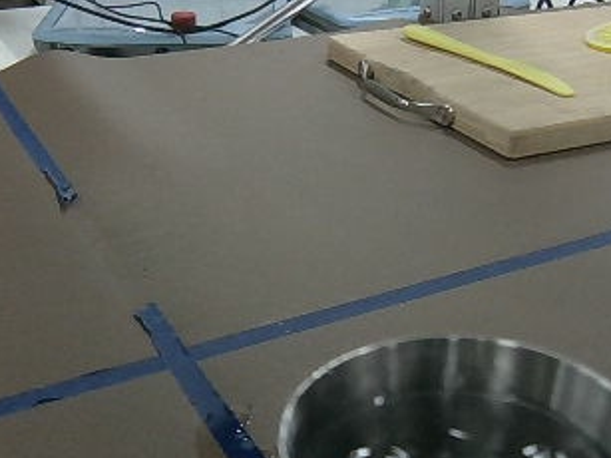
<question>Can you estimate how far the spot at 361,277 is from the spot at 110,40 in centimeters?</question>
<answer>75.2 centimeters.</answer>
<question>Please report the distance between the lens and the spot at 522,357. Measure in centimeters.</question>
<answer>23.1 centimeters.</answer>
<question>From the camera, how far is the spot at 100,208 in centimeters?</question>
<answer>46.6 centimeters.</answer>
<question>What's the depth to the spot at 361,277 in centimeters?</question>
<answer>39.7 centimeters.</answer>
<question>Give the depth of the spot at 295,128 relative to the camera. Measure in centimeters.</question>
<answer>57.1 centimeters.</answer>
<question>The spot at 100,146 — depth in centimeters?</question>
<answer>54.4 centimeters.</answer>
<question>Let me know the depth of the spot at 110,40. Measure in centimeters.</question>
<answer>106.8 centimeters.</answer>
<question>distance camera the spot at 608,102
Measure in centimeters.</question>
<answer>55.6 centimeters.</answer>
